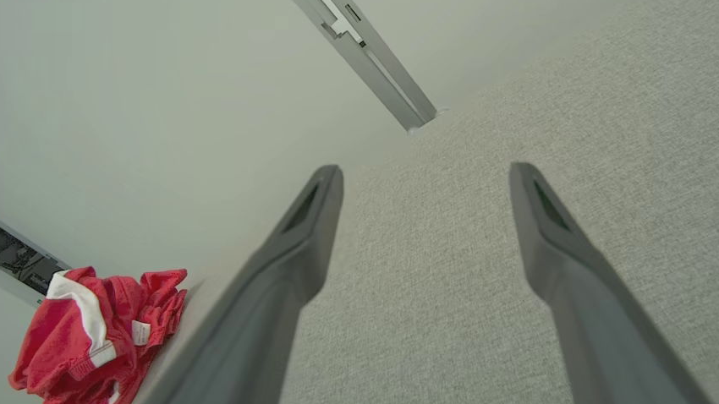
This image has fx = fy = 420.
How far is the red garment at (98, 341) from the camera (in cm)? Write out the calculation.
Physical size ≈ 13.7 cm
Edges: (37, 311), (148, 366)
Apparent size = √((148 − 37)² + (366 − 311)²) = 124 px
Depth = focal length × physical size / apparent size = 420 × 13.7 / 124 = 46.4 cm
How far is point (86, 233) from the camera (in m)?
0.996
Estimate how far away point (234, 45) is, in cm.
75.5
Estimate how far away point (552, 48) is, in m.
0.449
